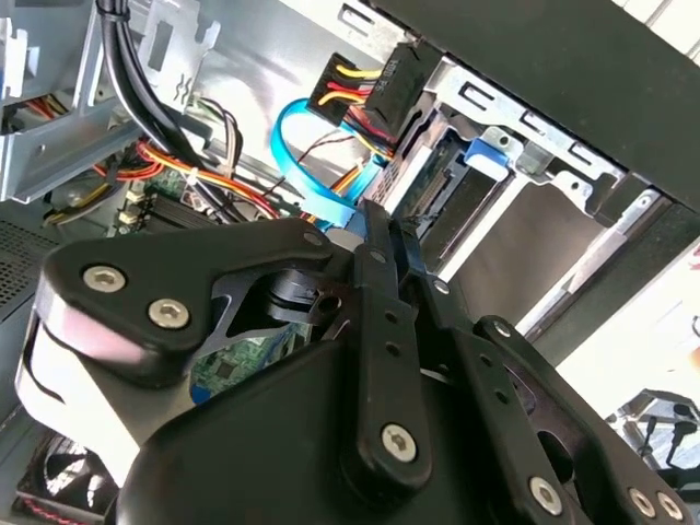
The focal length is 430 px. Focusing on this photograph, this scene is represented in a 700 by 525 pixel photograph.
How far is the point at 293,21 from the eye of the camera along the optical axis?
0.29m

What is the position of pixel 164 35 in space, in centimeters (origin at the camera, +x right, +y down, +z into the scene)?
(-10.2, -12.5, 23.9)

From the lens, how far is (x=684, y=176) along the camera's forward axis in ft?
0.50

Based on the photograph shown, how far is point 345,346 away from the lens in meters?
0.09

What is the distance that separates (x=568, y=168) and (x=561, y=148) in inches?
0.70

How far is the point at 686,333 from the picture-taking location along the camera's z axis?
409 millimetres

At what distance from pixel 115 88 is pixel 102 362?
168 mm

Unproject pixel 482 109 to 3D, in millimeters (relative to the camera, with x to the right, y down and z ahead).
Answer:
(46, -52, 148)

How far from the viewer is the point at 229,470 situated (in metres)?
0.06

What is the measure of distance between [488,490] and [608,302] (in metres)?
0.14

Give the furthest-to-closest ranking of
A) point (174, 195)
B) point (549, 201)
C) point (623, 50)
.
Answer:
point (174, 195) → point (549, 201) → point (623, 50)

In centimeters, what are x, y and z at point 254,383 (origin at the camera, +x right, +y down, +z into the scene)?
(-1.5, 2.0, 7.1)

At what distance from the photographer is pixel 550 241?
9.16 inches

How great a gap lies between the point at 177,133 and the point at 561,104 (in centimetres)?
18.5

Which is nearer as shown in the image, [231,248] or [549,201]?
[231,248]

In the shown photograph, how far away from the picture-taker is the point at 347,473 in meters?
0.06

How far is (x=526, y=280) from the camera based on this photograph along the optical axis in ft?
0.80

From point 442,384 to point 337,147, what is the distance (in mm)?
262

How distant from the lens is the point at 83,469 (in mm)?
336

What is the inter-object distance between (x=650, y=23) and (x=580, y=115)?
213mm

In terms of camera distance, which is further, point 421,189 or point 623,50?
point 421,189

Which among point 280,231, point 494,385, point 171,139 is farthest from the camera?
point 171,139

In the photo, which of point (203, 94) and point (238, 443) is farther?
point (203, 94)
